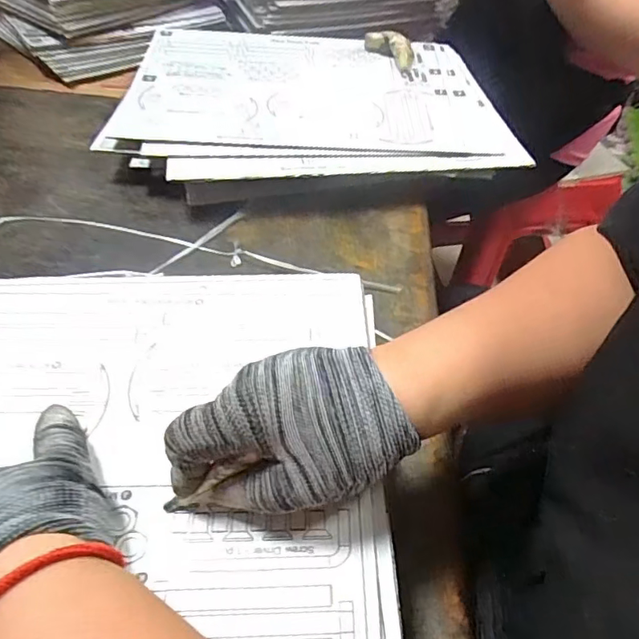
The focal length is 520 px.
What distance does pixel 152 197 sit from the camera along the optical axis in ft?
1.907

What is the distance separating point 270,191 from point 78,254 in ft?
0.668

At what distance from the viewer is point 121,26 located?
2.638ft

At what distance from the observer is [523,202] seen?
107.7cm

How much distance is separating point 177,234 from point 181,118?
5.81 inches

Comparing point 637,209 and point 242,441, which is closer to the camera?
point 242,441

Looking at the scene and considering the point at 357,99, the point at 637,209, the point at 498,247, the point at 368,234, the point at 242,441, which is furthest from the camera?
the point at 498,247

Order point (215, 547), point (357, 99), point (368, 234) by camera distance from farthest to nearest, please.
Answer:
point (357, 99) > point (368, 234) > point (215, 547)

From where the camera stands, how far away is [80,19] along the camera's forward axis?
773mm

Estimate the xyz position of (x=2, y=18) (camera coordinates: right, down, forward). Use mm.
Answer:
(-449, -419, 832)

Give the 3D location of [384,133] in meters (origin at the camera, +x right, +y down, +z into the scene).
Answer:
(0.074, -0.198, 0.595)

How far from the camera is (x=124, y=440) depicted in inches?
11.80

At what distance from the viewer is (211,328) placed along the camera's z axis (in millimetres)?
354

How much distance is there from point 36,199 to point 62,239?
0.269 feet

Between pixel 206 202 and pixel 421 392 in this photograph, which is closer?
pixel 421 392

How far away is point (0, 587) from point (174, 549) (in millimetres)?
84

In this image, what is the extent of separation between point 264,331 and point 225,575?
15.9 centimetres

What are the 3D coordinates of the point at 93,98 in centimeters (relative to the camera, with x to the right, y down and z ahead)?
(-29.3, -28.2, 74.4)

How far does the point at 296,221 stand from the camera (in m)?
0.566

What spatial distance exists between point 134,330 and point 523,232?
956 mm

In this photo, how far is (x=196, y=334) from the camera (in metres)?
0.351

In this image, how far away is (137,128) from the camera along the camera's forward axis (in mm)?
589

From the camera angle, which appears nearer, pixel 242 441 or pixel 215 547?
pixel 242 441
